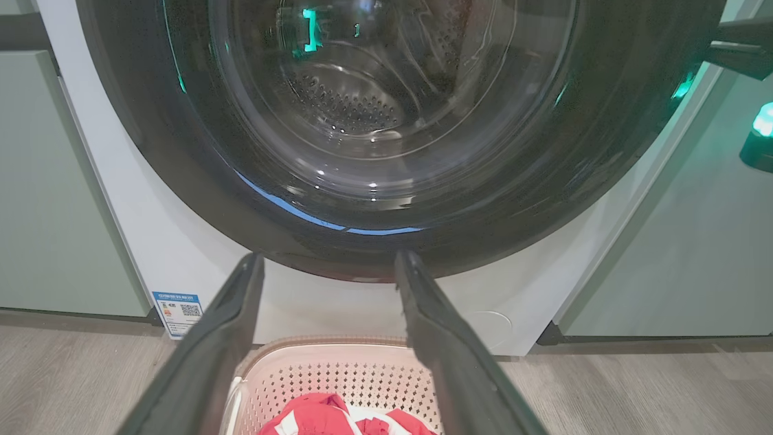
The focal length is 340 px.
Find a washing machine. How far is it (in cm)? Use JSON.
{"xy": [330, 125], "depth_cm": 36.5}
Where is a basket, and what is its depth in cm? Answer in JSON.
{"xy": [366, 369], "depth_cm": 46.2}
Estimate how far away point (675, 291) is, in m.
0.471
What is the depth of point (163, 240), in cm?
42.8
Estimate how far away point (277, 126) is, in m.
0.361
